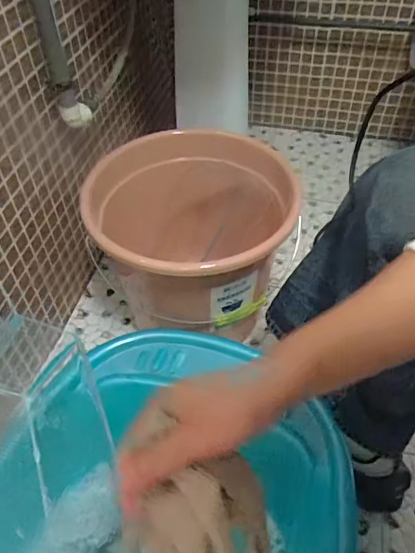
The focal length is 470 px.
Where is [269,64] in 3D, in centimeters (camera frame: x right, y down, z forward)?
(17.4, -59.8, 132.1)

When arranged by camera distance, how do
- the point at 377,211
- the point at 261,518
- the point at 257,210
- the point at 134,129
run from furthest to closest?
the point at 134,129 > the point at 257,210 > the point at 377,211 > the point at 261,518

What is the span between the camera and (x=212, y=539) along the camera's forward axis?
9.95 inches

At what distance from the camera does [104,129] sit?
0.996 metres

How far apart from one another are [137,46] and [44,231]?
585 millimetres

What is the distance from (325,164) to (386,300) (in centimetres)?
103.2

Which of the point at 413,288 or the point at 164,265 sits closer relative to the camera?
the point at 413,288

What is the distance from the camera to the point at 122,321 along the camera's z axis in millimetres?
932

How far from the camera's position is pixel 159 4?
3.837ft

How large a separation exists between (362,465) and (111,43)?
35.35 inches

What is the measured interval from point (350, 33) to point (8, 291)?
1044 mm

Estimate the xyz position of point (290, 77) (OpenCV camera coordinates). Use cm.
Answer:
(23.4, -56.3, 132.7)

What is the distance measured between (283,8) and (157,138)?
0.700 meters

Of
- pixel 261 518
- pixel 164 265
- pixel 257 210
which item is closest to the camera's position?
pixel 261 518

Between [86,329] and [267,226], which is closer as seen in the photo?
[267,226]

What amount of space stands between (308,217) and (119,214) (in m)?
0.474

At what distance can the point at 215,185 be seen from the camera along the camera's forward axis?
0.887 metres

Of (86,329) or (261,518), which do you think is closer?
(261,518)

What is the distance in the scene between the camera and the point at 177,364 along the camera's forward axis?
0.645 m

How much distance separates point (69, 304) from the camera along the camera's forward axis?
94.1cm

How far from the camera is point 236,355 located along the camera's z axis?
647 mm

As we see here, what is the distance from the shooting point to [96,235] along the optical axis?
0.652 metres

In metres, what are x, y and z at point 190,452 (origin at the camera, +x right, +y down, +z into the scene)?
(-0.009, 0.099, 0.261)
